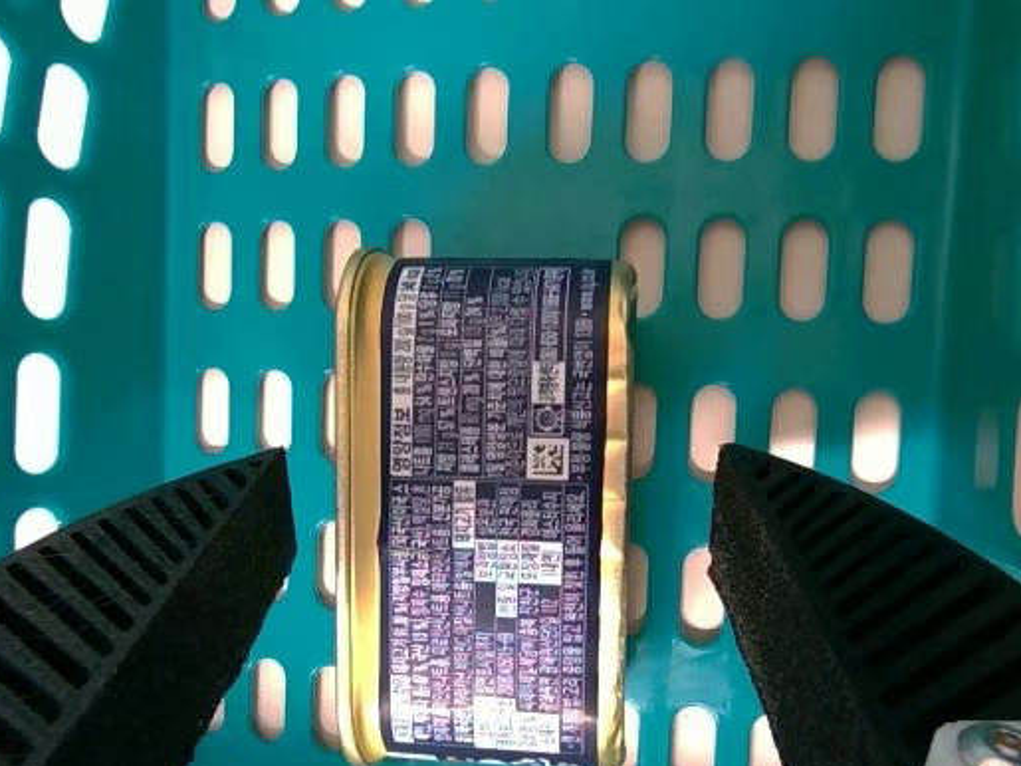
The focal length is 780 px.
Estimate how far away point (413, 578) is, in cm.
13.3
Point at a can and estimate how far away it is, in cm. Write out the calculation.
Location: (494, 518)
Endpoints: (479, 761), (485, 261)
Size in the image = √((485 - 479)² + (761 - 261)²) = 500 px
True size ≈ 8.8 cm
Depth = focal length × true size / size in the image = 780 × 8.8 / 500 = 13.7 cm
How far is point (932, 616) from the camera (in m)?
0.09
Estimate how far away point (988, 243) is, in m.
0.16
